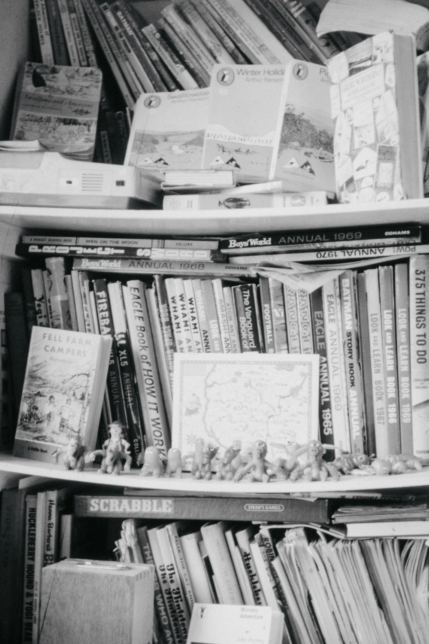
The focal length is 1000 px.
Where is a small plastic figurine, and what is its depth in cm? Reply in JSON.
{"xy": [113, 452], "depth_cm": 131.5}
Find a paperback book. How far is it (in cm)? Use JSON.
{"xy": [60, 392], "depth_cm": 138.2}
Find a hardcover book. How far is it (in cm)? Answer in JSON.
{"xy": [376, 120], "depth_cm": 127.3}
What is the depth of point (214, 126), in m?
1.415
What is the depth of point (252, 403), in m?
1.352
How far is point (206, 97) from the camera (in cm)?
146.0
